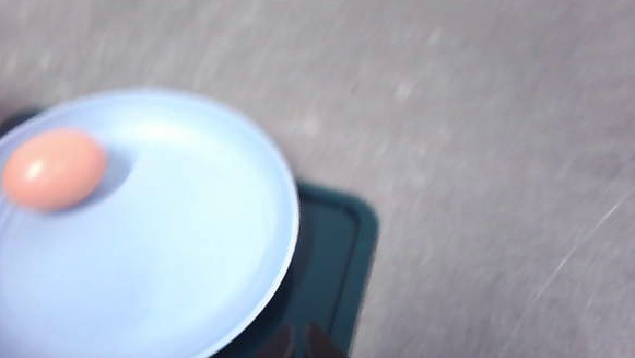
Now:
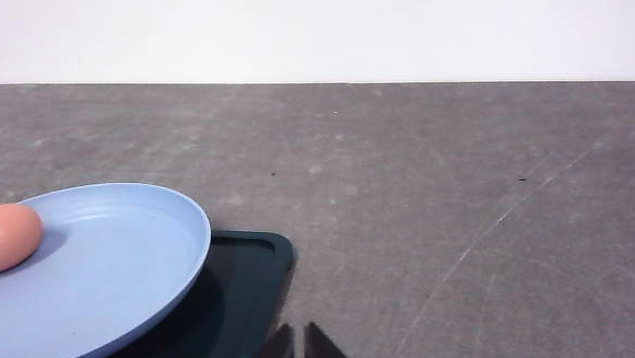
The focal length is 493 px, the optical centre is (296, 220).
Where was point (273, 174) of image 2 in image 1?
[354, 90]
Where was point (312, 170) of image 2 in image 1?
[399, 91]
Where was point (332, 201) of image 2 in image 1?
[422, 150]
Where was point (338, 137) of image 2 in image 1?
[432, 39]
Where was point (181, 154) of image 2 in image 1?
[244, 33]
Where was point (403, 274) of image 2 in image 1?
[495, 279]
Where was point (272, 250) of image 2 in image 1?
[356, 223]
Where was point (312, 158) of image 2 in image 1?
[400, 70]
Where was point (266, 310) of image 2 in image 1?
[349, 309]
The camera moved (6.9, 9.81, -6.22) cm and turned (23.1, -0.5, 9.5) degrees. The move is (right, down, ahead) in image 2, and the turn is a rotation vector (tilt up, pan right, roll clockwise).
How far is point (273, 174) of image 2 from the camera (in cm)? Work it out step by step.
In image 1: (354, 90)
Lens distortion: small
Corrected for the turn = (354, 90) rotated by (-23.1, 0.5, -9.5) degrees = (352, 283)
Parallax in y = 283 - 174 = 109 px
Pixels from centre = 283 - 220 = 63 px
Depth = (focal length · move down - pixels from centre · move ahead) / parallax = (493 · 9.81 - 63 · (-6.22)) / 109 = (4836.33 - (-391.86)) / 109 = 5228.19 / 109 = 48.0 cm
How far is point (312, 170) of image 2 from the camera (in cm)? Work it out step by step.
In image 1: (399, 91)
Lens distortion: small
Corrected for the turn = (399, 91) rotated by (-23.1, 0.5, -9.5) degrees = (395, 277)
Parallax in y = 277 - 170 = 107 px
Pixels from centre = 277 - 220 = 57 px
Depth = (focal length · move down - pixels from centre · move ahead) / parallax = (493 · 9.81 - 57 · (-6.22)) / 107 = (4836.33 - (-354.54)) / 107 = 5190.87 / 107 = 48.5 cm
